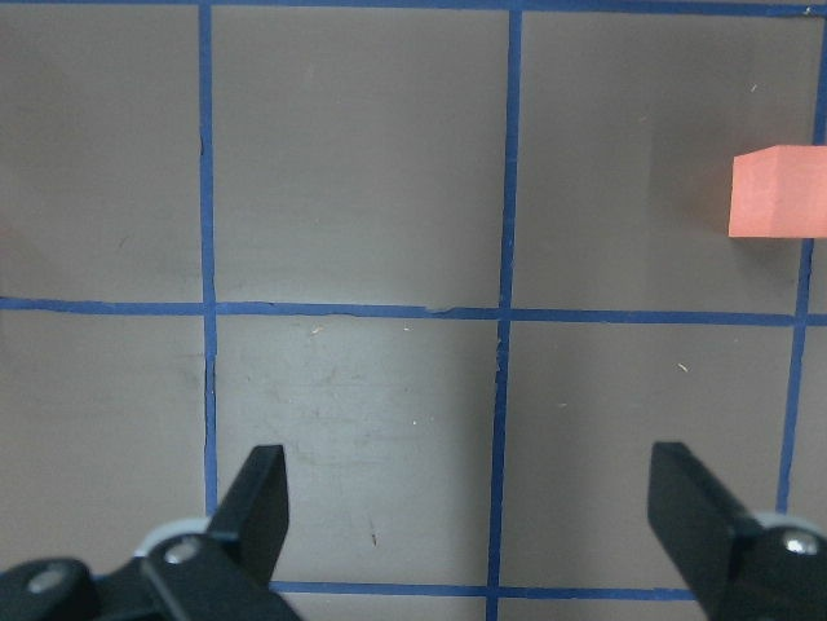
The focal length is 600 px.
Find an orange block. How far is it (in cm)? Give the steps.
Pixel: (779, 181)
Edge pixels: (777, 146), (777, 237)
Size in the image = 237 - 146 = 91 px
True size ≈ 6.2 cm
Depth = focal length * true size / size in the image = 600 * 6.2 / 91 = 40.9 cm
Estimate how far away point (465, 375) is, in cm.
49.3
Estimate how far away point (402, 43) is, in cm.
46.3
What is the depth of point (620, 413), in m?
0.496
